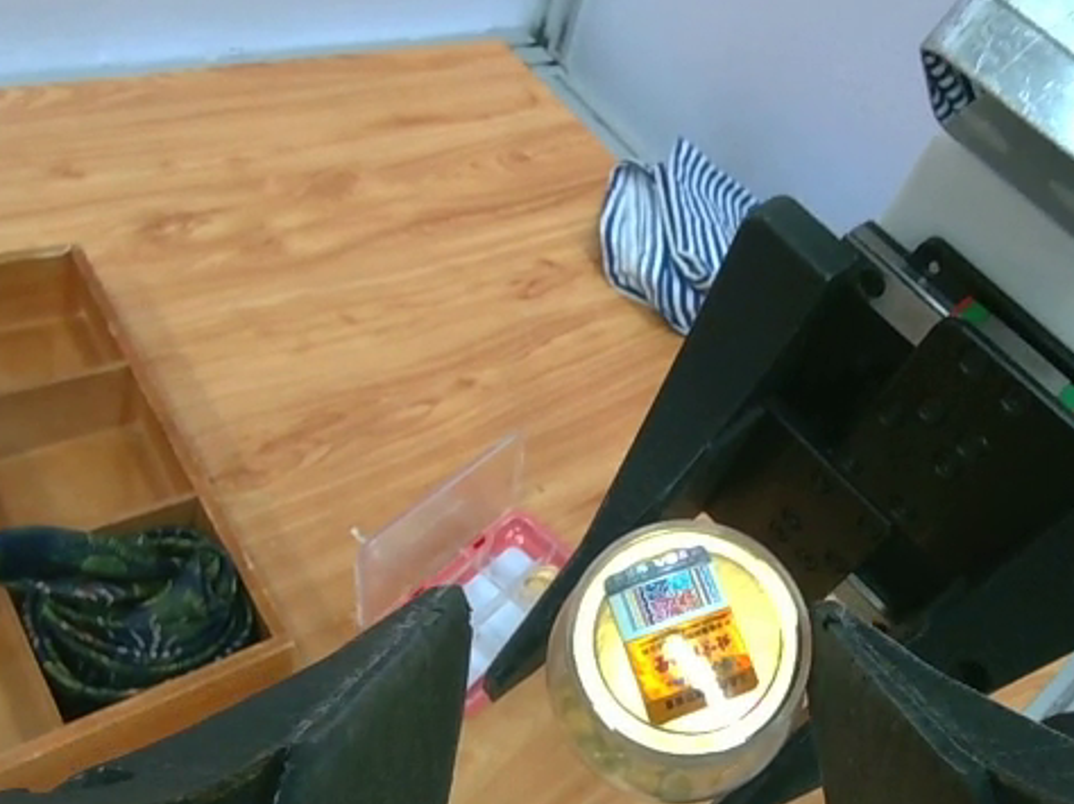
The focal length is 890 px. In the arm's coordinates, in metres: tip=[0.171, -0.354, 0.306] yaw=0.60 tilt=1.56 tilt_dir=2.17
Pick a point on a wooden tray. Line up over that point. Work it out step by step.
Wooden tray: pixel (7, 408)
Spot straight below the gripper: (628, 616)
Offset right in the image ~ -0.227 m
Offset up in the image ~ 0.206 m
Image right, in the arm's axes = (cos(yaw), sin(yaw)) = (cos(0.60), sin(0.60)) = (0.825, 0.565)
Image up, in the arm's axes = (-sin(yaw), cos(yaw)) = (-0.565, 0.825)
Move = offset right * image right + offset up * image up = -0.227 * (0.825, 0.565) + 0.206 * (-0.565, 0.825) = (-0.304, 0.042) m
Target = tip + move = (0.171, -0.354) + (-0.304, 0.042) = (-0.133, -0.312) m
Distance to move = sqrt((-0.304)**2 + 0.042**2) = 0.307 m
Already lined up (within 0.02 m)? 0.307 >= 0.02, so no
